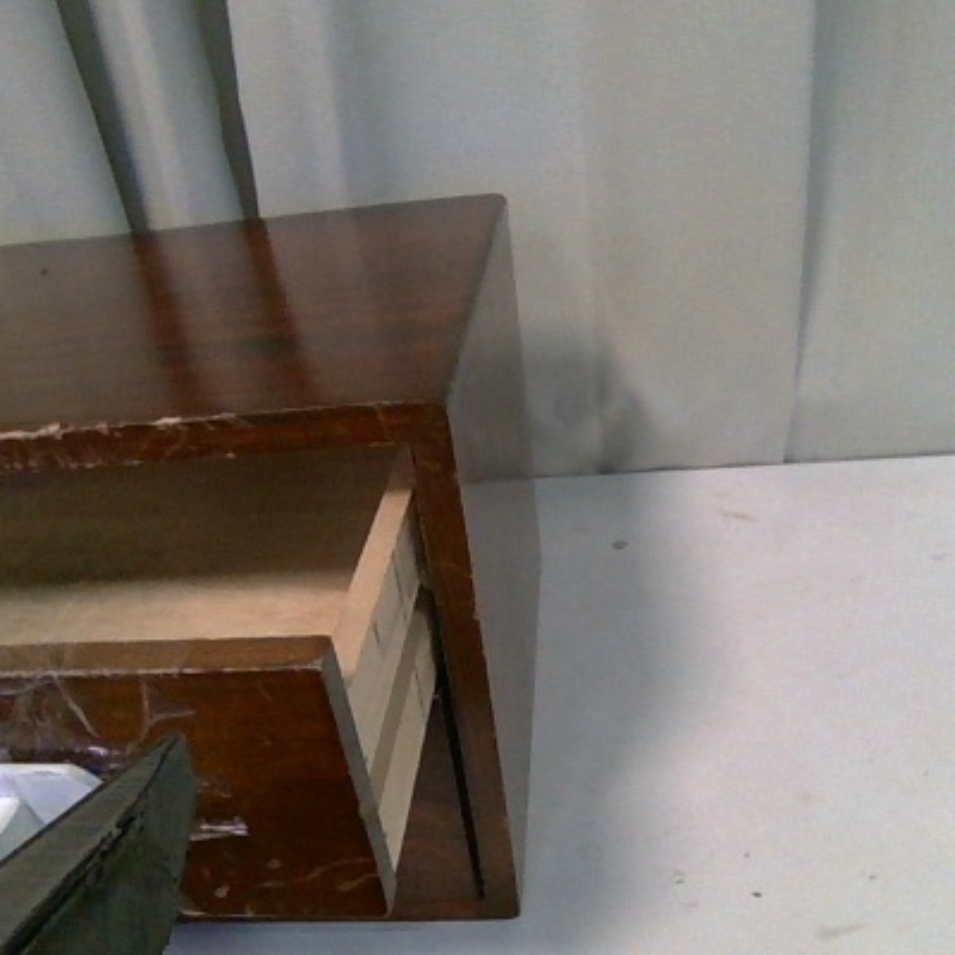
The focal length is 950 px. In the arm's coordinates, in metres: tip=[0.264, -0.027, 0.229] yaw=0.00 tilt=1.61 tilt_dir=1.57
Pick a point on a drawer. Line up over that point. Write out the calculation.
Drawer: at (285, 753)
Going straight down, the gripper lands: below the picture
Gap right in the picture ≈ -0.060 m
Gap up in the picture ≈ 0.079 m
Picture right, in the arm's axes = (cos(yaw), sin(yaw)) = (cos(0.00), sin(0.00)) = (1.000, 0.000)
Picture up, in the arm's axes = (-sin(yaw), cos(yaw)) = (0.000, 1.000)
Move = gap right · picture right + gap up · picture up = -0.060 · (1.000, 0.000) + 0.079 · (0.000, 1.000) = (-0.060, 0.079) m
New position = tip + move = (0.264, -0.027) + (-0.060, 0.079) = (0.204, 0.052) m
Distance to move = √((-0.060)² + 0.079²) = 0.099 m
Lined up before the move (within 0.02 m)? 0.099 ≥ 0.02, so no
